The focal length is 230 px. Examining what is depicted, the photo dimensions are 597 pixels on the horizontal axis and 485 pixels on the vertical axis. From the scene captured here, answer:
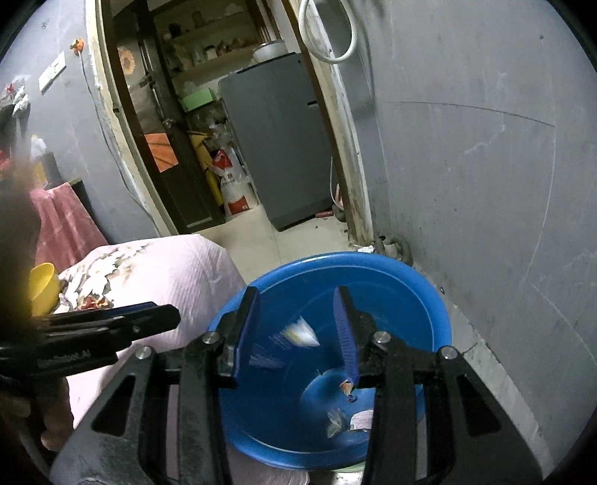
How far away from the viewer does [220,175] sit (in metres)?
1.539

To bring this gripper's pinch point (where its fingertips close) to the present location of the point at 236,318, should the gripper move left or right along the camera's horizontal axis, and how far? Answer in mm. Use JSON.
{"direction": "left", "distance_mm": 26}

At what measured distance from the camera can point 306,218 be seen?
1292mm

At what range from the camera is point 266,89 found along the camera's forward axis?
888 mm

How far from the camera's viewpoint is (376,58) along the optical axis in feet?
1.597

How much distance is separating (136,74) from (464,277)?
2.024m

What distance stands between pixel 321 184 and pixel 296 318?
3.034 ft

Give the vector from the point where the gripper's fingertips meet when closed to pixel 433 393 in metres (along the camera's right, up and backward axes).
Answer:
(0.047, -0.017, 0.075)

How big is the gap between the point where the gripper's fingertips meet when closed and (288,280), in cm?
19.9

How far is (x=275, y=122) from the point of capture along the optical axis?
0.973 m

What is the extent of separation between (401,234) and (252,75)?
3.101 ft

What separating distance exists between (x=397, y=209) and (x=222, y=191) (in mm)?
1244

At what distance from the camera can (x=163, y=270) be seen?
0.278 metres

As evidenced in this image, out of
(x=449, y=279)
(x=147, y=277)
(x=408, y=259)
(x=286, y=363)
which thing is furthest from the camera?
(x=408, y=259)

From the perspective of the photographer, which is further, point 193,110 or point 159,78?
point 193,110

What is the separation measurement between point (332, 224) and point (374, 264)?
2.951ft

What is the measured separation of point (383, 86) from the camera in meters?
0.538

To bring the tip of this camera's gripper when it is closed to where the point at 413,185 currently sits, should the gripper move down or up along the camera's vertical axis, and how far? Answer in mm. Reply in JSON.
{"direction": "up", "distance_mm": 198}

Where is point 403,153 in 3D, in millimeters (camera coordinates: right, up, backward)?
(335, 258, -618)

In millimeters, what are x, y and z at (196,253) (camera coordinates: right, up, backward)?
(-152, -24, -334)

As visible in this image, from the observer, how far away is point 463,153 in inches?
14.77

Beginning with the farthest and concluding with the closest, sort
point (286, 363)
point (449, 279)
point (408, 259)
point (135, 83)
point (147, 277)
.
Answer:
point (135, 83)
point (408, 259)
point (449, 279)
point (286, 363)
point (147, 277)

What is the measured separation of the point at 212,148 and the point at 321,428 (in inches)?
66.62

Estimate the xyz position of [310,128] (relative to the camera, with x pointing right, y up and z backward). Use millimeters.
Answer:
(79, 528, -1021)

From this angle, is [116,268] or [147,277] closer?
[147,277]

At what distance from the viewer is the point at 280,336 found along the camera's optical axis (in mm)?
342
